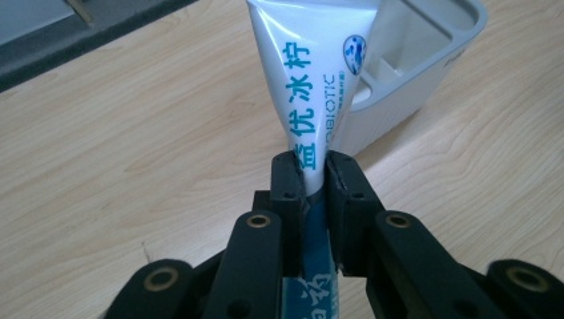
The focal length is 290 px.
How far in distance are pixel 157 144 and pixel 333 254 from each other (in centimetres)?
27.6

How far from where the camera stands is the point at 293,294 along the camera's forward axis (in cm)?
8.8

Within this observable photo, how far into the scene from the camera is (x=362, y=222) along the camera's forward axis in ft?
0.256

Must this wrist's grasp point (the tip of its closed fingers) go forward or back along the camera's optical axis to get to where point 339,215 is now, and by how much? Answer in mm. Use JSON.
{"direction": "back", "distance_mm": 31}

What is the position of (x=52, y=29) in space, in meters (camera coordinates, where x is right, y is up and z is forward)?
(-0.949, 0.537, 1.183)

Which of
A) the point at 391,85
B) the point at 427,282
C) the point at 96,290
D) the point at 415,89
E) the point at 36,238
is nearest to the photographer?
the point at 427,282

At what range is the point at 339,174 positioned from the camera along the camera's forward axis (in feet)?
0.296

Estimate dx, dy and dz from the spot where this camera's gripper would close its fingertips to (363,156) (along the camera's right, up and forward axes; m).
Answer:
(0.074, 0.011, 0.183)

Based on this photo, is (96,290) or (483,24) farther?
(96,290)

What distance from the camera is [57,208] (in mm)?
293

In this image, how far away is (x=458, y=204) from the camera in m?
0.273

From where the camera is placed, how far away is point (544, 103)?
30.8 cm

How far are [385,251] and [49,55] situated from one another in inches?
59.49

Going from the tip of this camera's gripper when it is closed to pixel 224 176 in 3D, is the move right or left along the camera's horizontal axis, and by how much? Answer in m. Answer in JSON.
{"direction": "left", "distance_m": 0.069}

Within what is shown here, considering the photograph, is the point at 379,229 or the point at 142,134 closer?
the point at 379,229

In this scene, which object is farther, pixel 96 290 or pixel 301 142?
pixel 96 290

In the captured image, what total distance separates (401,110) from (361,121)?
68mm

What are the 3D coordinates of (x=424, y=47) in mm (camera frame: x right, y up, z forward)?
(123, 97, 247)

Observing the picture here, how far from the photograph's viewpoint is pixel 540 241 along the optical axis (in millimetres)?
258

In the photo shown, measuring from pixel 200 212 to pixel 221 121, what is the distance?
10.2cm

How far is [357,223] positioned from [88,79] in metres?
0.396

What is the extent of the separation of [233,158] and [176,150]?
64 mm

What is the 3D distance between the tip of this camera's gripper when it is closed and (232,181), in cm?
19.1

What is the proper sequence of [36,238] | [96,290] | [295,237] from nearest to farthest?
1. [295,237]
2. [96,290]
3. [36,238]

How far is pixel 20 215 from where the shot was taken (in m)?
0.291

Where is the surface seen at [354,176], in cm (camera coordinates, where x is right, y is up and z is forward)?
(2.2, -0.5, 8.9)

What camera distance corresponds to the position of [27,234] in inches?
11.18
